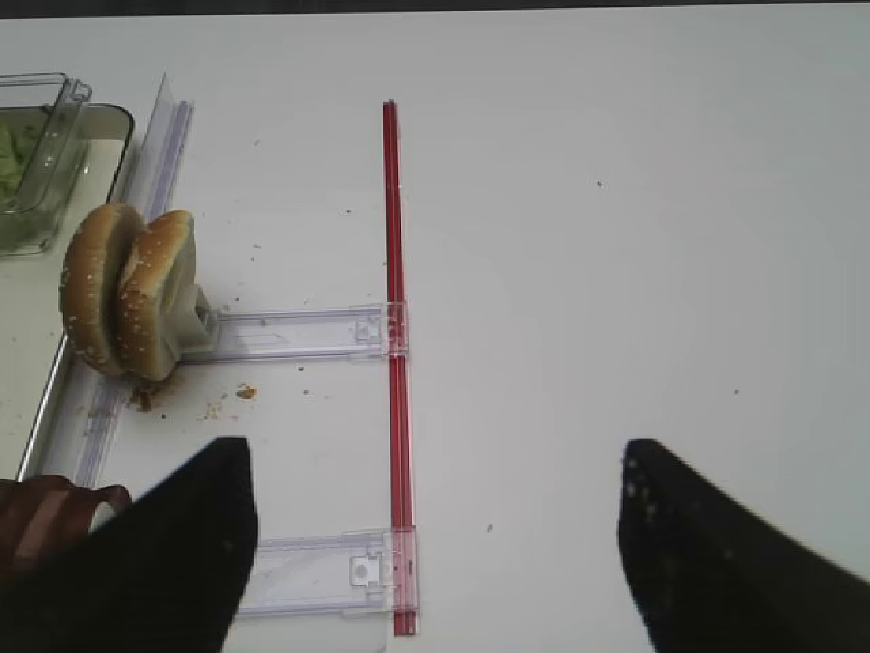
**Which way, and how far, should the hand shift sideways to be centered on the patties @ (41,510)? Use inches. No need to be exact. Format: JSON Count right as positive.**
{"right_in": -6}

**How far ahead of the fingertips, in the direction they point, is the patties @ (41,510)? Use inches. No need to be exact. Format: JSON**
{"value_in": 4}

